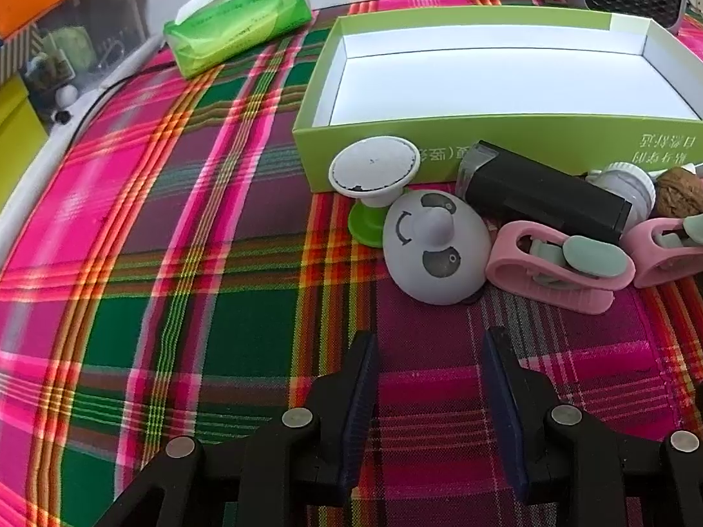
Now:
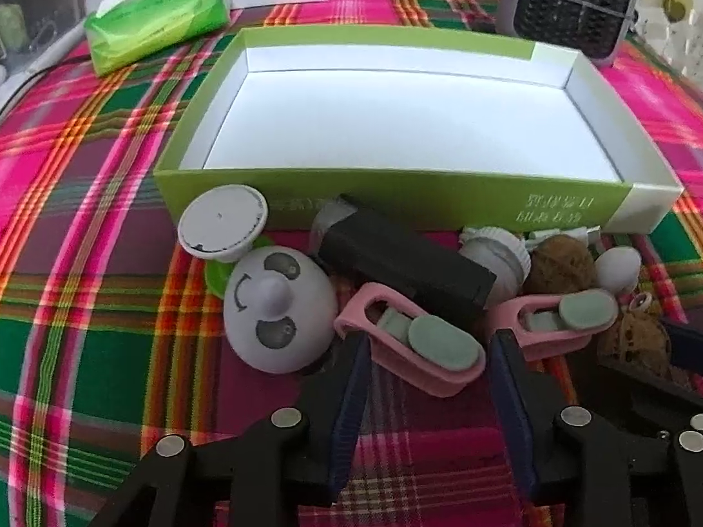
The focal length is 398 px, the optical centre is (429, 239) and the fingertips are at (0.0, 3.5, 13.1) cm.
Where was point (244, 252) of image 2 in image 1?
[398, 194]
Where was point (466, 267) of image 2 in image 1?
[604, 196]
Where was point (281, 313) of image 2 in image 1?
[446, 243]
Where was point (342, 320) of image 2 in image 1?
[495, 255]
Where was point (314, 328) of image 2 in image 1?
[474, 260]
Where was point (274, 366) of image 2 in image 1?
[439, 297]
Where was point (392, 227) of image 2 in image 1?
[534, 165]
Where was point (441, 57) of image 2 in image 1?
[525, 31]
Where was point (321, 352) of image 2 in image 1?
[479, 286]
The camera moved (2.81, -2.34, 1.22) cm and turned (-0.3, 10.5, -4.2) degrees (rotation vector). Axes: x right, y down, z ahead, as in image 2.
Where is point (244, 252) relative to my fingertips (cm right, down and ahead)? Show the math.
Match in image 1: (398, 194)
Lens distortion: too large to triangulate
Estimated depth ≈ 12.7 cm
Right of the camera ≈ -6.4 cm
Down from the camera ≈ 0.5 cm
Offset = (right, down, depth) − fingertips = (-6.4, 0.5, 12.7) − (0.0, 3.5, 13.1) = (-6.4, -3.0, -0.4) cm
If I closed now, would that point be between the fingertips? no
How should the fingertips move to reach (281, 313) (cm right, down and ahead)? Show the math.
Match in image 1: (446, 243)
Lens distortion: too large to triangulate
Estimated depth ≈ 12.0 cm
Right of the camera ≈ -4.7 cm
Down from the camera ≈ 2.4 cm
Offset = (right, down, depth) − fingertips = (-4.7, 2.4, 12.0) − (0.0, 3.5, 13.1) = (-4.7, -1.1, -1.1) cm
If I closed now, would that point be between the fingertips? maybe
